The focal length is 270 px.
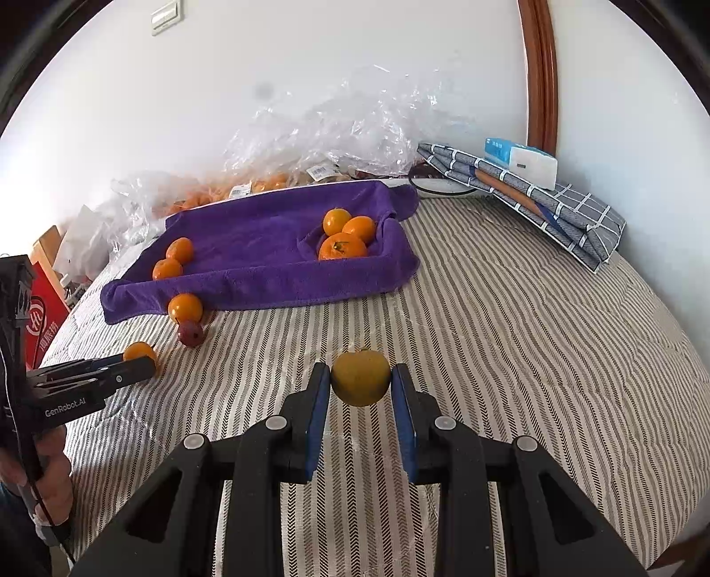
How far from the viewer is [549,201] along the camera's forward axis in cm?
24.3

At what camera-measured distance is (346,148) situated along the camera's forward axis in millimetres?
400

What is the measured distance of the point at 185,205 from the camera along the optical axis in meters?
0.434

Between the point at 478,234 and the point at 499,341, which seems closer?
the point at 499,341

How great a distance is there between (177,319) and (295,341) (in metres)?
0.116

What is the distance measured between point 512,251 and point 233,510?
31.0 cm

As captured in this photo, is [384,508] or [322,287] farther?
[322,287]

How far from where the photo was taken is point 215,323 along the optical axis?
0.727ft

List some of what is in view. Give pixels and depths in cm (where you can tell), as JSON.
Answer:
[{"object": "striped bed cover", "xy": [510, 355], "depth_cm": 17.0}, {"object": "red carton", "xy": [41, 320]}, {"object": "yellow-green round fruit", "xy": [360, 377], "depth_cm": 11.2}]

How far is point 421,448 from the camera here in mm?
70

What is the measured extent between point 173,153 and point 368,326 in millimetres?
605

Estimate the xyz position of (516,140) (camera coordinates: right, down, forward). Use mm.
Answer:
(362, -373, 475)

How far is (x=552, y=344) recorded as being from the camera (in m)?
0.171

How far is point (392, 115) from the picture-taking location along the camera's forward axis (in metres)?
0.333

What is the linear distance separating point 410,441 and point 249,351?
156mm

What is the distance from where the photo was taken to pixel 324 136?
420 mm

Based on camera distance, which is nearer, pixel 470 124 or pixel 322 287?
pixel 322 287

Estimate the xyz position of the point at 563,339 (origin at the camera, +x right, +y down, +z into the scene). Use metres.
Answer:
(0.160, 0.030, 0.171)
